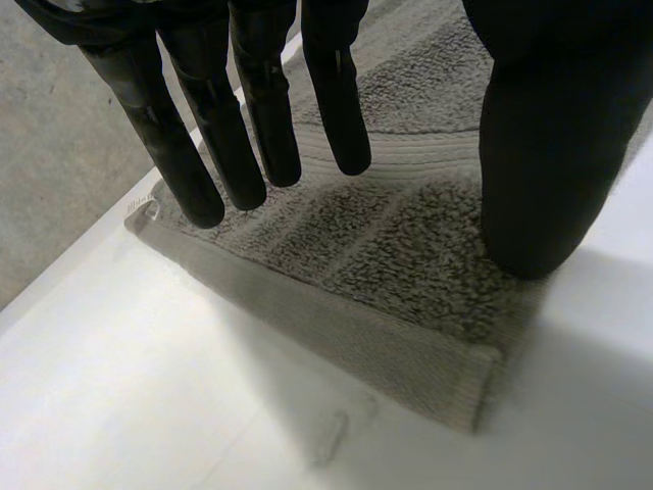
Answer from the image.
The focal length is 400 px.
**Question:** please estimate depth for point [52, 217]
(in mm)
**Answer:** 544 millimeters, roughly.

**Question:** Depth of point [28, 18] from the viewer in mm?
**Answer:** Approximately 485 millimeters.

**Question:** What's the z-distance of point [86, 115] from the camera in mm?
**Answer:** 537 millimeters.

